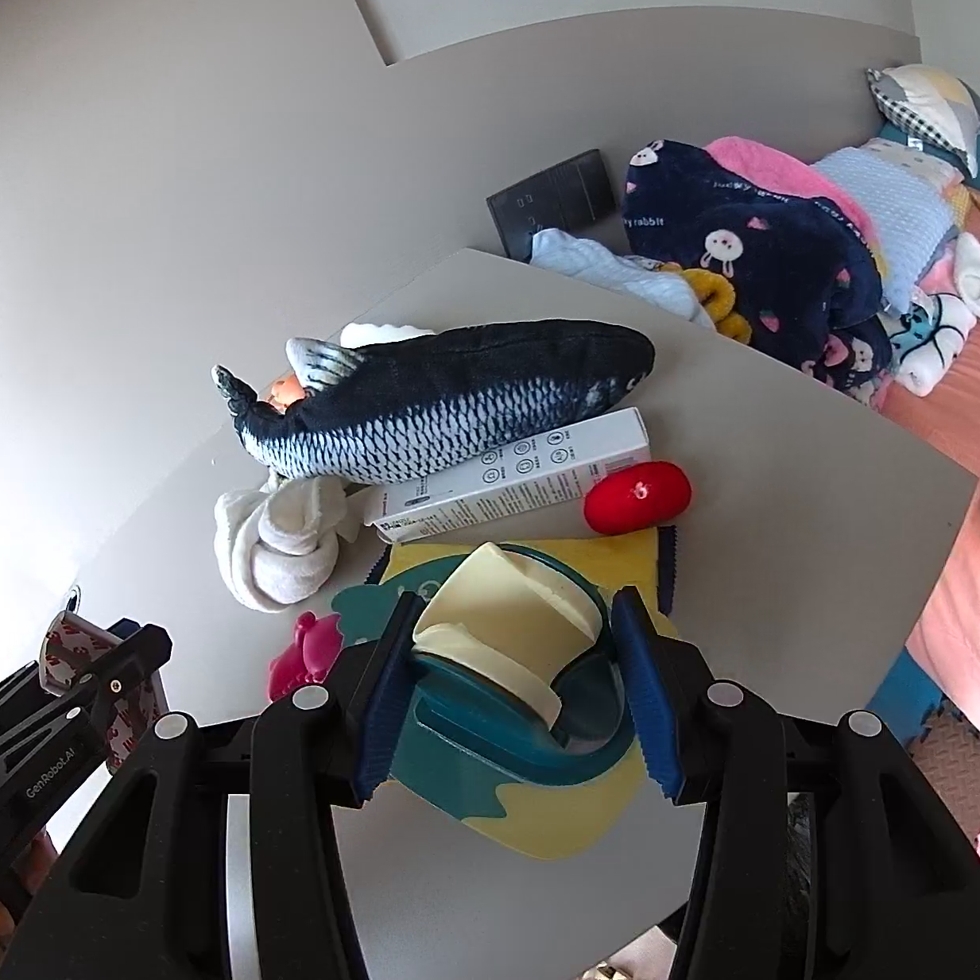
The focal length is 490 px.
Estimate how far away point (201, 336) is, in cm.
36.0
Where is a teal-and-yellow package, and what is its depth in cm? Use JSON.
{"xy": [519, 750], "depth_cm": 10.0}
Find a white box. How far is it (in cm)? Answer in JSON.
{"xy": [519, 479], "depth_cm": 22.6}
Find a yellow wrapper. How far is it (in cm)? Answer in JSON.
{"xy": [615, 555], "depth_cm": 19.7}
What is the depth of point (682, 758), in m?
0.063
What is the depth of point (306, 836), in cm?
4.4
